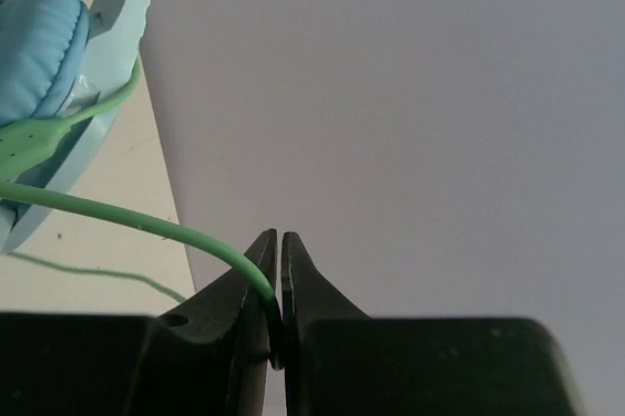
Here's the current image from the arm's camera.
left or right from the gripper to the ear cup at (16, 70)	left
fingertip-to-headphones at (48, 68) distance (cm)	10
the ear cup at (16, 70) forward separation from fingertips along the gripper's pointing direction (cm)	5
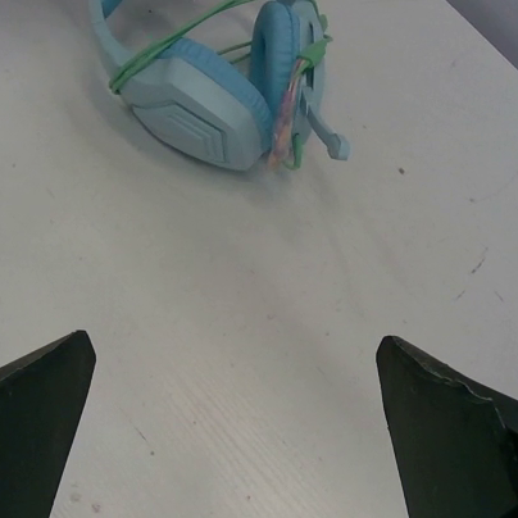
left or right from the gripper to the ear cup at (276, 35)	right
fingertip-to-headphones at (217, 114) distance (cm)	25
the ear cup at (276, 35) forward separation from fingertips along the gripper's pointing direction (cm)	31
